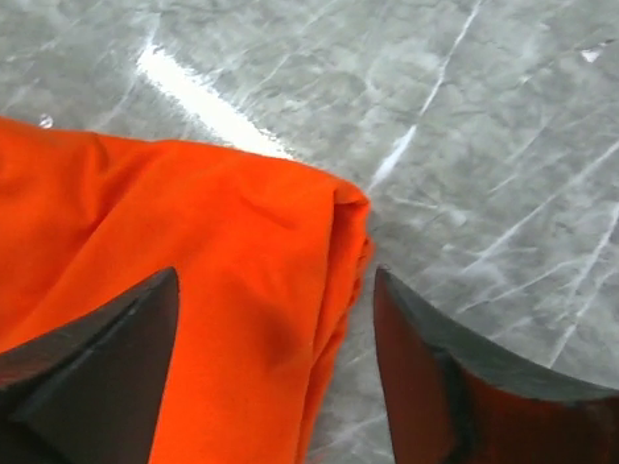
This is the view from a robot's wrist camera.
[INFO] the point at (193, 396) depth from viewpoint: 0.214m
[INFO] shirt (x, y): (124, 236)
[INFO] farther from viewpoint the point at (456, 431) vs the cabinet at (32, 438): Cabinet not visible
